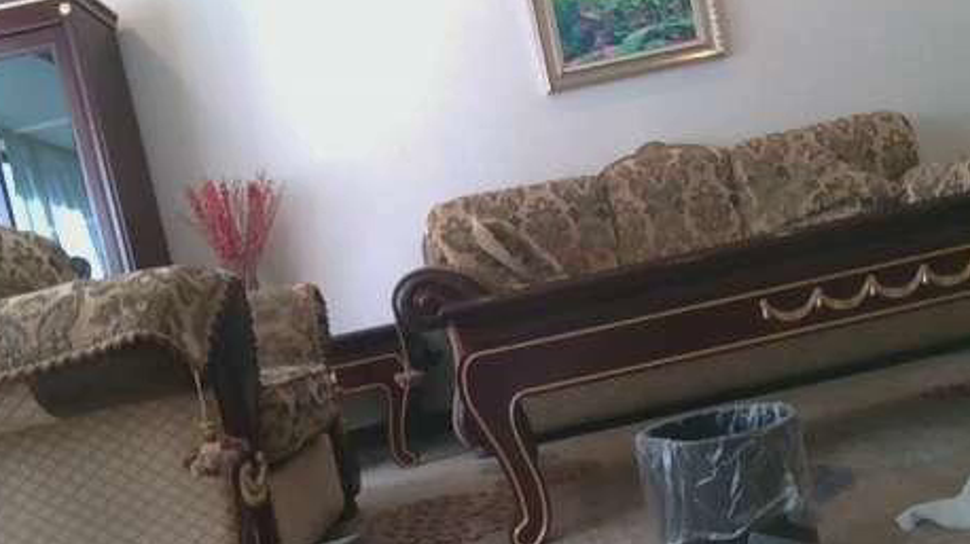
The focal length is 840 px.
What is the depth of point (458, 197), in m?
3.703
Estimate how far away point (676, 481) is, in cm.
111.3
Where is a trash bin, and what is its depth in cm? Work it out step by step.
Location: (721, 470)
Edge pixels: (661, 528), (808, 495)
Apparent span = √((808 − 661)² + (528 − 495)²) = 151 px
Physical span ≈ 19.5 cm
Distance from the camera = focal length × physical span ÷ apparent span = 840 × 19.5 ÷ 151 = 108.5 cm
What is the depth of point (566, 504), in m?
1.969
